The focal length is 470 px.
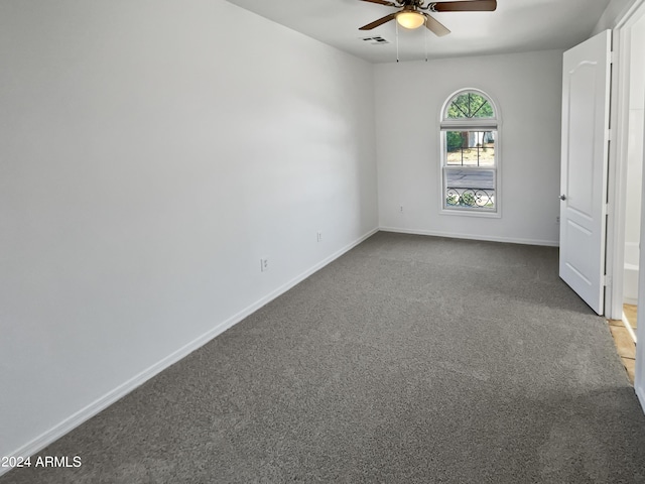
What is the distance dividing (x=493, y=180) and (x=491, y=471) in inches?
193

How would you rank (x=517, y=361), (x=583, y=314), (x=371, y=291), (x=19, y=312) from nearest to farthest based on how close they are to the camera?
1. (x=19, y=312)
2. (x=517, y=361)
3. (x=583, y=314)
4. (x=371, y=291)

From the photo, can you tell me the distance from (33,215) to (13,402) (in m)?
0.90

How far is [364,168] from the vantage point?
6465 mm

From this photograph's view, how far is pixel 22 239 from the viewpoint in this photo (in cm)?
227

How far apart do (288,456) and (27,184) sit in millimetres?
1802

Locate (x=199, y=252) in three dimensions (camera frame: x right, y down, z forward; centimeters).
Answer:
(-90, 8, 344)

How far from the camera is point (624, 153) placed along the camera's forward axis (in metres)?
3.54

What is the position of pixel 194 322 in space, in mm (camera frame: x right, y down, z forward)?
(-930, 580, 3434)

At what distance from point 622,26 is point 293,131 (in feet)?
9.03

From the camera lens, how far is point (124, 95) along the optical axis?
2773 mm

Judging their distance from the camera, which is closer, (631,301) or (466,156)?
(631,301)

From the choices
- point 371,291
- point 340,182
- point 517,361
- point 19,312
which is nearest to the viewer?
point 19,312

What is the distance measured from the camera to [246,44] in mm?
3824

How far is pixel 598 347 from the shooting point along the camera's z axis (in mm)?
3225

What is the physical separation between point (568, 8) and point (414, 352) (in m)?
3.02

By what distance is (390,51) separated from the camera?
561 cm

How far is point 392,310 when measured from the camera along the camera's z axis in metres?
4.02

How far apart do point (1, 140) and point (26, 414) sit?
1.32 m

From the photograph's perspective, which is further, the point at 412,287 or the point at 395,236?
the point at 395,236

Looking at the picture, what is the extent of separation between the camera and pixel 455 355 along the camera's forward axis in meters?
3.19

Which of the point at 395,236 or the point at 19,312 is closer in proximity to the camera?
the point at 19,312

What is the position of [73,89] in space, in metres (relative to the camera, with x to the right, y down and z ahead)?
(-1.30, -0.80, 2.47)
